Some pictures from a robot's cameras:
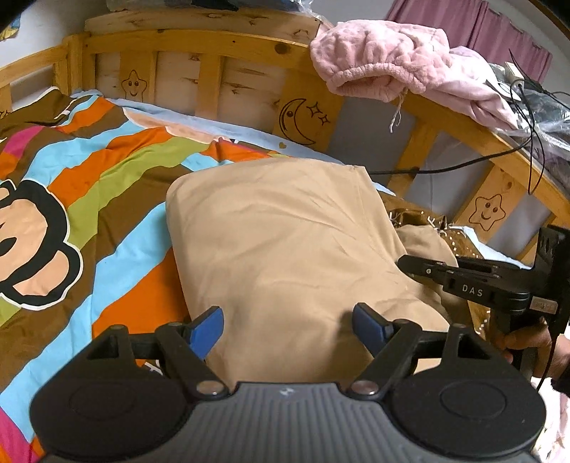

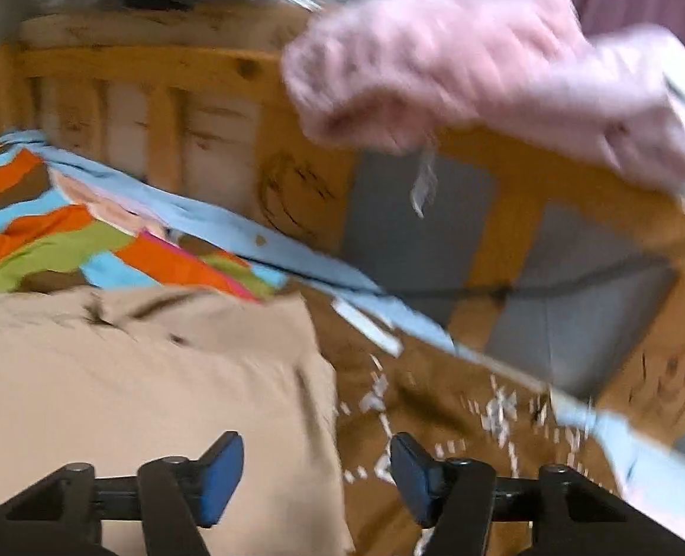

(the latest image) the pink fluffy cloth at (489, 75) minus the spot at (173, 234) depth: -0.195 m
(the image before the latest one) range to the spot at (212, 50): 0.415 m
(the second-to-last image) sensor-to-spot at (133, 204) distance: 0.317 m
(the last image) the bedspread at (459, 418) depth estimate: 0.292 m
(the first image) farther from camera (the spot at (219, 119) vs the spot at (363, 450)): the spot at (219, 119)
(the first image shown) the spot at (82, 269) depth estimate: 0.238 m
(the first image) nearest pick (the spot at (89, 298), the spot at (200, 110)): the spot at (89, 298)
